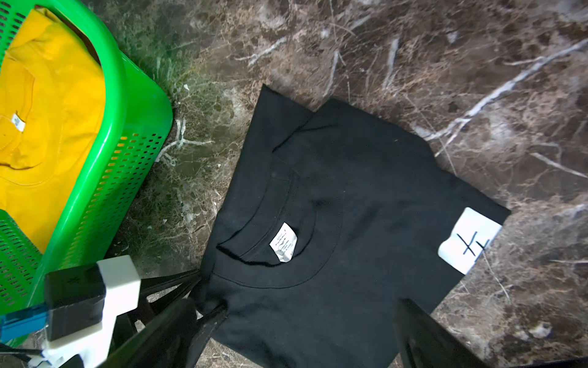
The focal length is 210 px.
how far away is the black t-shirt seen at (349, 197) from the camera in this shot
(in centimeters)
20.1
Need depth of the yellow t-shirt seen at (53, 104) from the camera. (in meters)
0.234
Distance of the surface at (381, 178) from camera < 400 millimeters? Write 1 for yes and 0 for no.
1
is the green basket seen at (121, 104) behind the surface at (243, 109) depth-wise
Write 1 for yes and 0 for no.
0
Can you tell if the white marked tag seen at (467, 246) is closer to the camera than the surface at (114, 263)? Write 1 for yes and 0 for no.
0
